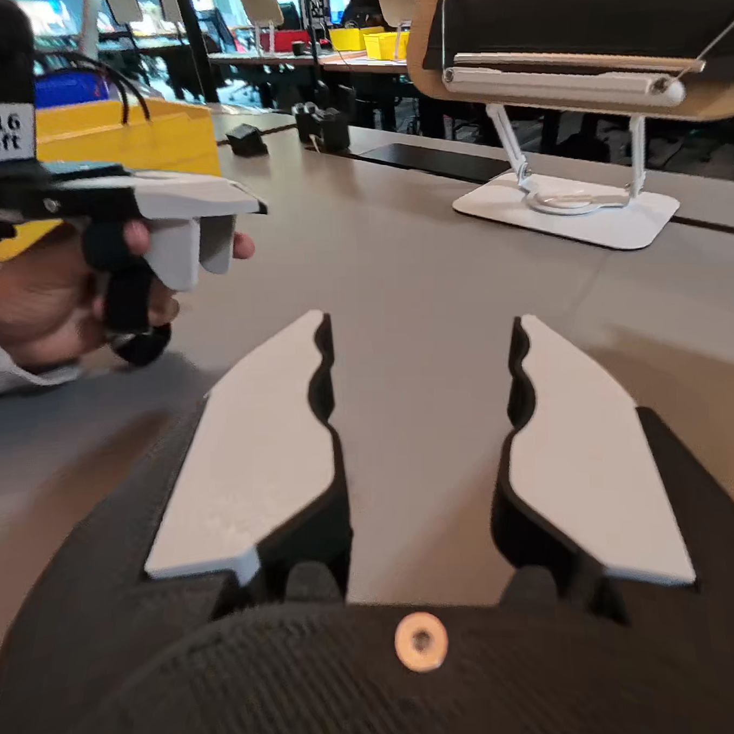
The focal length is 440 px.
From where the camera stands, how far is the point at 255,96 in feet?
13.564

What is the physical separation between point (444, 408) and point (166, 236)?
7.12 inches

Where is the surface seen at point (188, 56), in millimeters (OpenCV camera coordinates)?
(-1435, -2566, 3661)

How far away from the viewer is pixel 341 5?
2.699 m

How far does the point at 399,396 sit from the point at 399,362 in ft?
0.107

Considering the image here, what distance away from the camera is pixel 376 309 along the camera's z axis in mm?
354

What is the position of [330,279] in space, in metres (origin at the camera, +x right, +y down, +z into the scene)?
(-0.030, -0.081, 0.401)

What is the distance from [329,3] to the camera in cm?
267.0

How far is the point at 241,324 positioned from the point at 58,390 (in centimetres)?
12.3

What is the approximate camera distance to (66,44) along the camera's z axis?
4288 millimetres

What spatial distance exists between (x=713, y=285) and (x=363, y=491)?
0.330 metres

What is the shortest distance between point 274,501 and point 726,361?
0.311 meters

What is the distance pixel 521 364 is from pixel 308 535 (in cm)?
6.0

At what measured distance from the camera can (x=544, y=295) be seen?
342 millimetres

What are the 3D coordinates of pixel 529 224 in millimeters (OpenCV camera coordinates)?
(176, -153, 438)

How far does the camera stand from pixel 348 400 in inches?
10.98

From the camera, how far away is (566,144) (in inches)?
75.85

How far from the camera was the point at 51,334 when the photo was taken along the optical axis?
286mm
